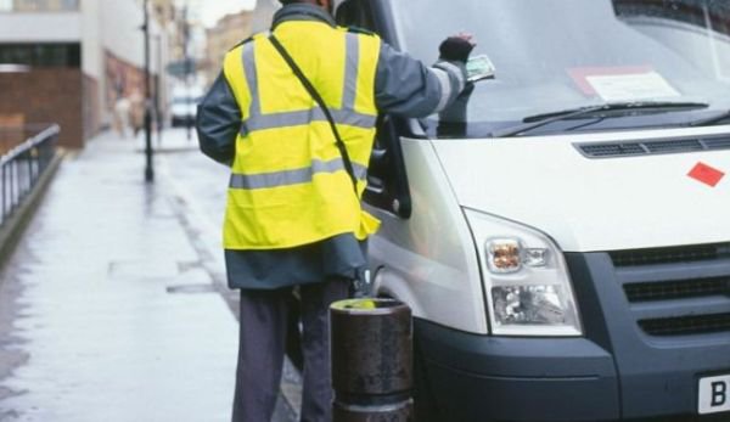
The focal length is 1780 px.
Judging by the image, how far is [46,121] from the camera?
173 feet

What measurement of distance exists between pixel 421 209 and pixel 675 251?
107 centimetres

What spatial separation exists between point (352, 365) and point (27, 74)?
1886 inches

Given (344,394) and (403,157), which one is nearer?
(344,394)

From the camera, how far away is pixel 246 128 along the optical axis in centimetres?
680

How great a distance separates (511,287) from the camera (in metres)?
6.46

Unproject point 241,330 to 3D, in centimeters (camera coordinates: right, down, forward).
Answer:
(-50, 48, 714)

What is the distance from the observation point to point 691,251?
21.5 feet

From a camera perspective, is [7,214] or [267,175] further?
[7,214]

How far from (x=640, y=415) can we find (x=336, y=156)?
148cm

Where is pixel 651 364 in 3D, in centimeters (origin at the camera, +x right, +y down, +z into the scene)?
(102, 55, 636)

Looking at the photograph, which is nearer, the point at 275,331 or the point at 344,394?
the point at 344,394

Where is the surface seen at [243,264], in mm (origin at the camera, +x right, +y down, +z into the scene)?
(-470, 208, 6911)

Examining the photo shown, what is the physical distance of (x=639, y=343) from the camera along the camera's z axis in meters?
6.39

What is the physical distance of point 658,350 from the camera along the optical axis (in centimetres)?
640

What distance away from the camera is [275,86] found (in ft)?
22.0

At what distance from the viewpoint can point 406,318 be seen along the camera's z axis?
236 inches

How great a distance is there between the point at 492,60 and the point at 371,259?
1.04 m

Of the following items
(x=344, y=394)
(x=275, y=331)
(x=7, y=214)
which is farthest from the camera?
(x=7, y=214)

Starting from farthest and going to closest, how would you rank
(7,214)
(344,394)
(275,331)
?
(7,214), (275,331), (344,394)

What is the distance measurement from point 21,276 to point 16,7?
5622 centimetres

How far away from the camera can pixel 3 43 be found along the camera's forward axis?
230 feet

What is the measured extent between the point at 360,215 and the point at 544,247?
0.79m
